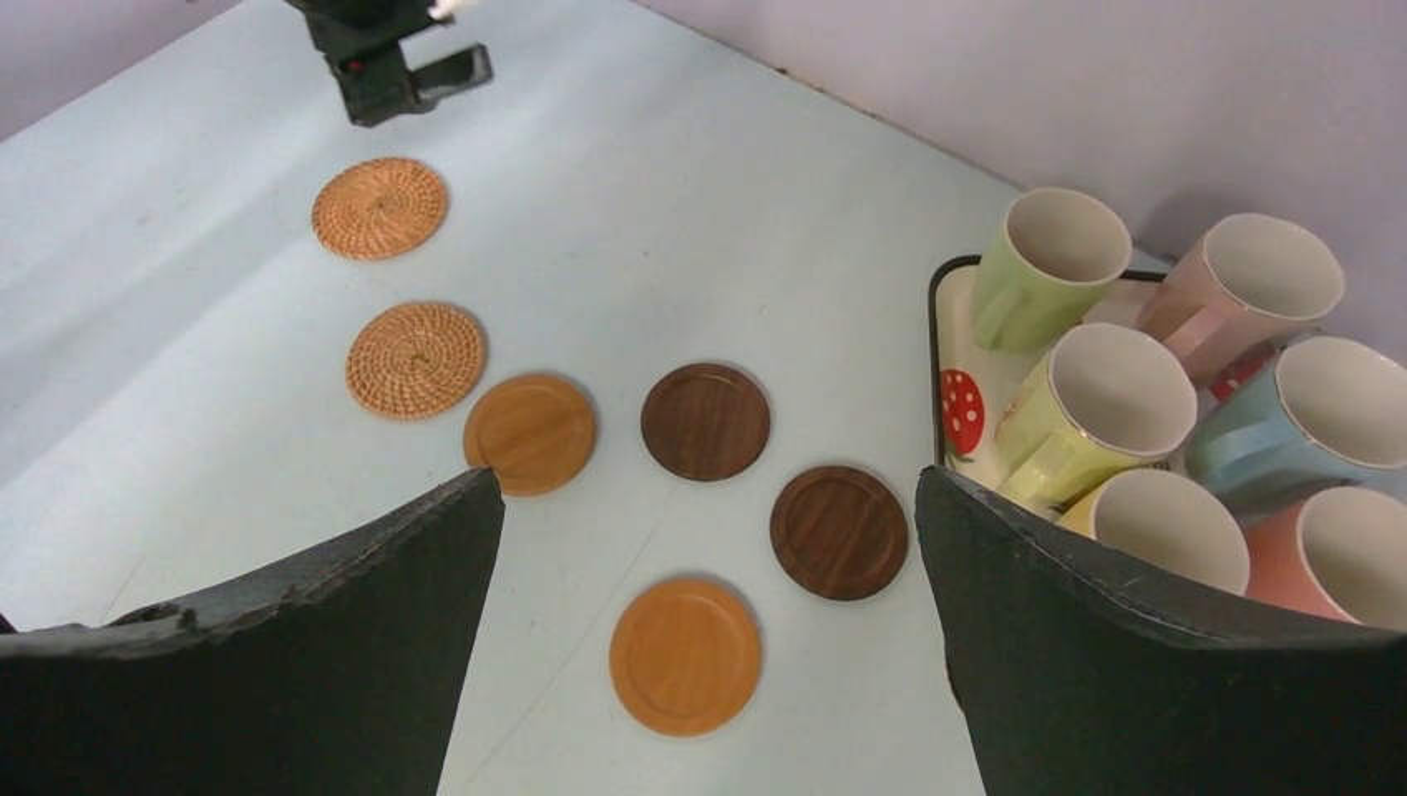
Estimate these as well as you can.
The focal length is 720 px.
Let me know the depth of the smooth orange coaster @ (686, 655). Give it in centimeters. 43cm
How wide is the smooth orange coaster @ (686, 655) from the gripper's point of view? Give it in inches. 4in
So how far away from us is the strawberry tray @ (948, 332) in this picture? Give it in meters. 0.54m
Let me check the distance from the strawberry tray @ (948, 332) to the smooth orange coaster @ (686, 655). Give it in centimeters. 30cm
